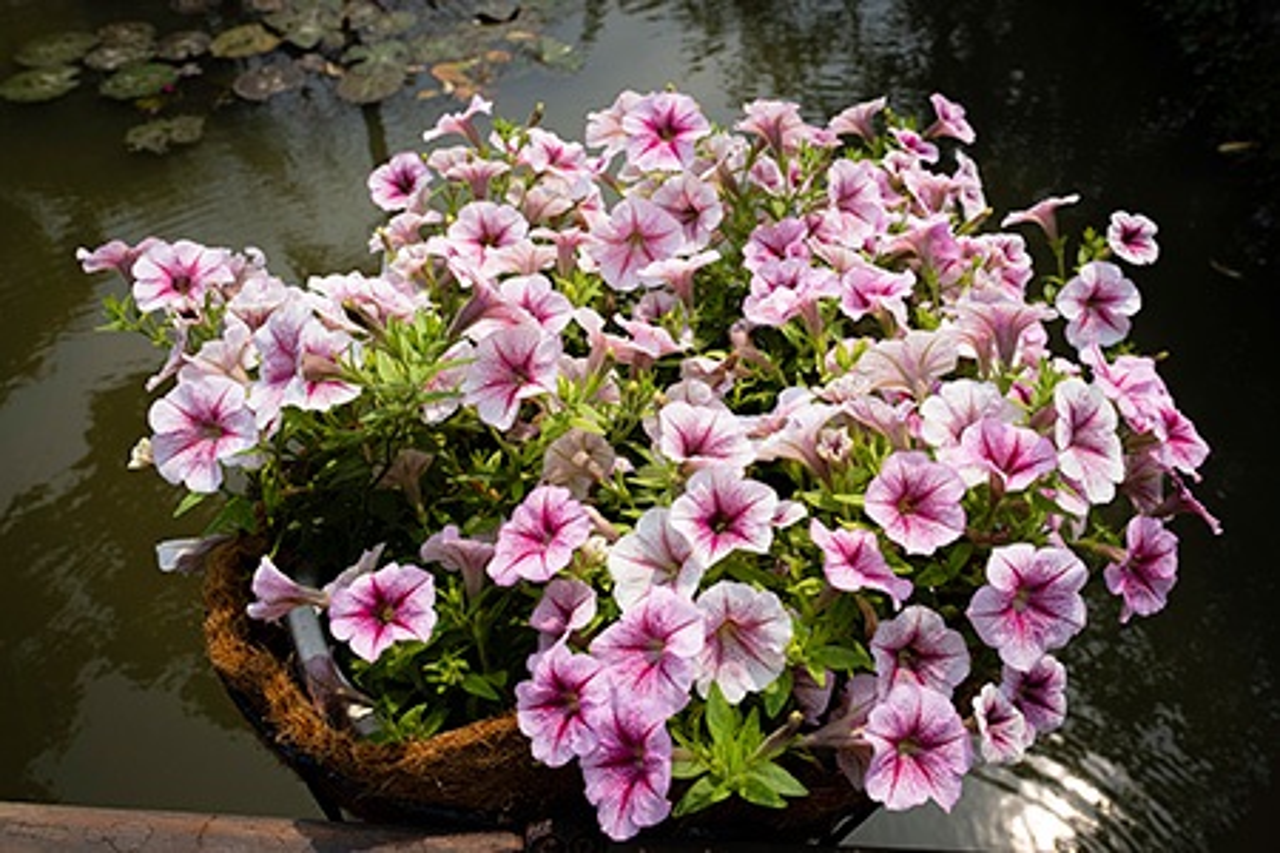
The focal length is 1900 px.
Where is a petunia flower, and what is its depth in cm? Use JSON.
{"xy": [627, 769], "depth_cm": 89.4}
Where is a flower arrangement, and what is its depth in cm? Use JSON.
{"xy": [686, 450], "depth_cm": 95.8}
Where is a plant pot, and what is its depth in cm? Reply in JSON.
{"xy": [450, 757], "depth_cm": 94.1}
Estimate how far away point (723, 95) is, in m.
2.55
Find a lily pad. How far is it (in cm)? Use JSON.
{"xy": [55, 49], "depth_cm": 281.0}
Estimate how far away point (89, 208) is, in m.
2.41
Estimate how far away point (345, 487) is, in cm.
103.0
